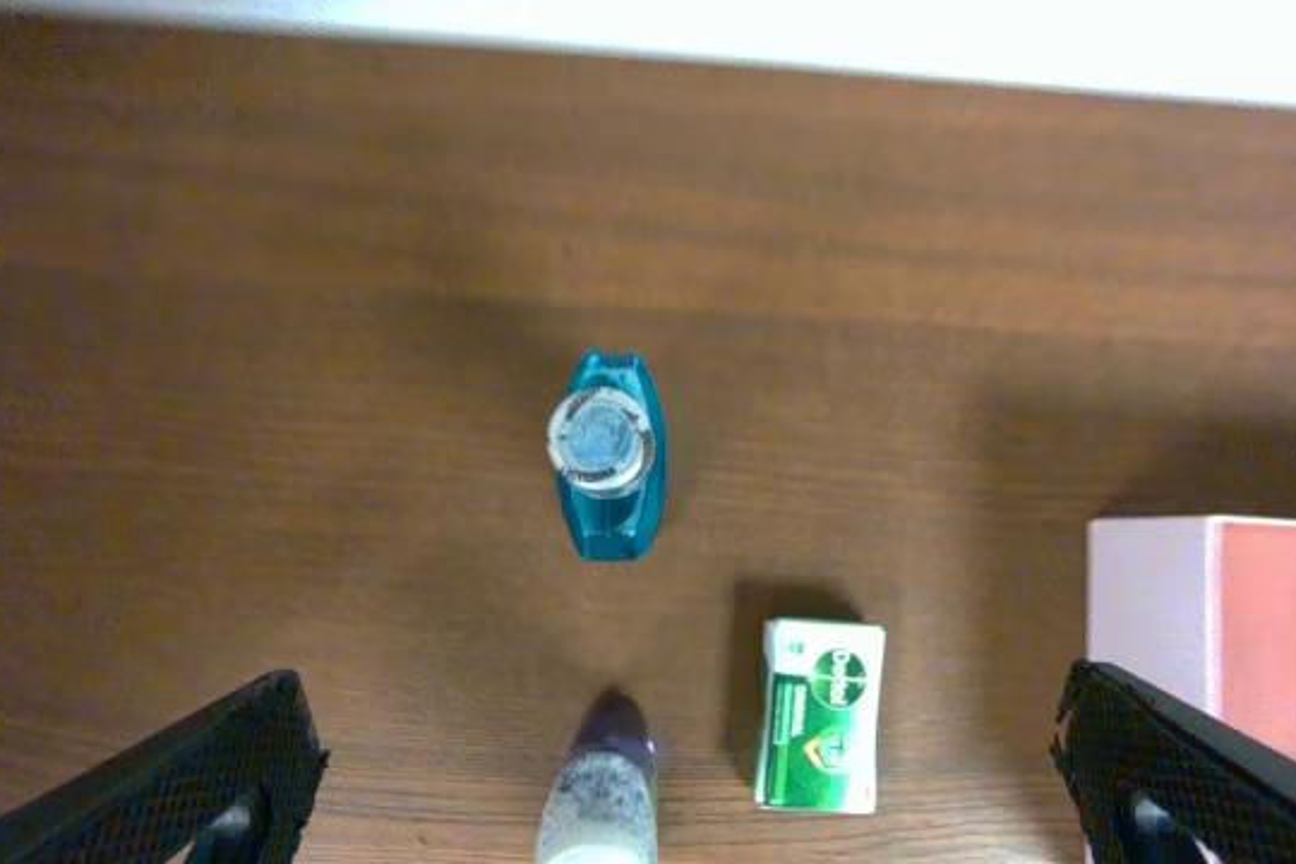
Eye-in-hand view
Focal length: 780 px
the depth move for the green Dettol soap to reach the blue mouthwash bottle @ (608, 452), relative to the camera, is closer
For the blue mouthwash bottle to get to the green Dettol soap, it must be dragged across the image to the right.
Vertical direction in the photo, the blue mouthwash bottle to the green Dettol soap: down.
